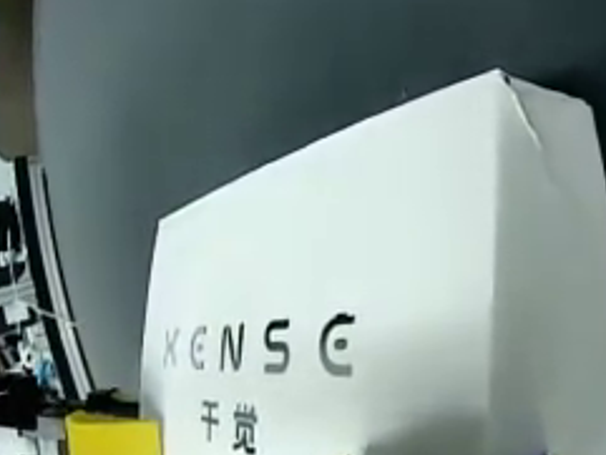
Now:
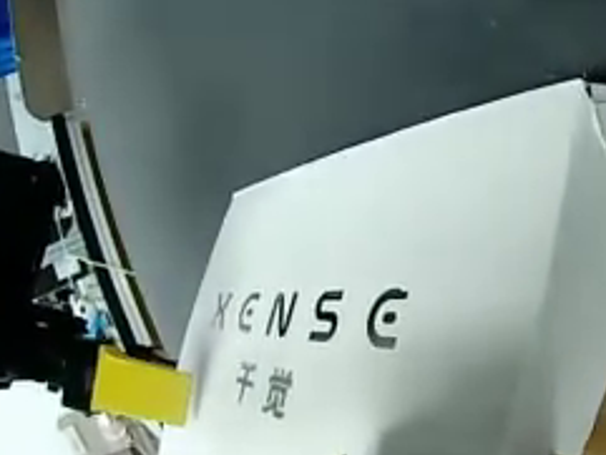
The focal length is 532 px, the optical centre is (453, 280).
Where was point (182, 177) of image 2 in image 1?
[123, 230]
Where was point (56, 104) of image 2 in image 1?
[21, 146]
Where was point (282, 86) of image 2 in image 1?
[216, 145]
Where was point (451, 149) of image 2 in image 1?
[341, 207]
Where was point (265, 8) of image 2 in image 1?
[206, 67]
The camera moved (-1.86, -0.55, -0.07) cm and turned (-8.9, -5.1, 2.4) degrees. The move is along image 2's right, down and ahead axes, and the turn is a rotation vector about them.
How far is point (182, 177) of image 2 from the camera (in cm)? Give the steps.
Match in image 1: (123, 230)
Lens distortion: too large to triangulate
Depth by eye ~ 39.2 cm
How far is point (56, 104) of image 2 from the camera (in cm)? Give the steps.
Match in image 1: (21, 146)
Lens distortion: too large to triangulate
Depth by eye ~ 127.6 cm
